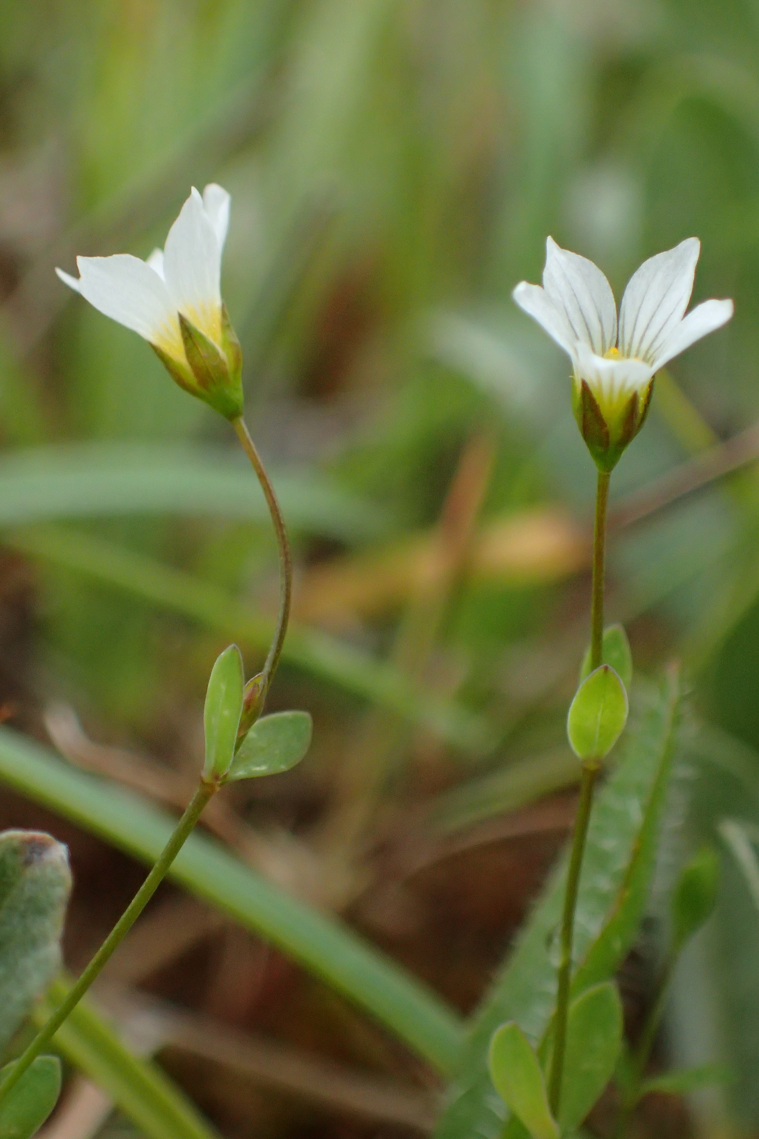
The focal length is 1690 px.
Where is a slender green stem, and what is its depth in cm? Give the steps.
Pixel: (580, 817)
Opposite edges: (553, 1113), (603, 470)
Apparent span = √((603 - 553)² + (1113 - 470)²) = 645 px
Real span ≈ 1.8 cm
Depth = focal length × real span / apparent span = 1690 × 1.8 / 645 = 4.7 cm
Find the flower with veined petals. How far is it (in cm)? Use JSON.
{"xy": [177, 301], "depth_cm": 4.7}
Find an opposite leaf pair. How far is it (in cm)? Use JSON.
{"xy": [235, 720], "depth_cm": 4.4}
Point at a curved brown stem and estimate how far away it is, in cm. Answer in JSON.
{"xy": [282, 555], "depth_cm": 4.5}
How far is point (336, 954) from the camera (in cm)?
6.0
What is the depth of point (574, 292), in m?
0.046
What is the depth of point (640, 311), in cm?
4.7
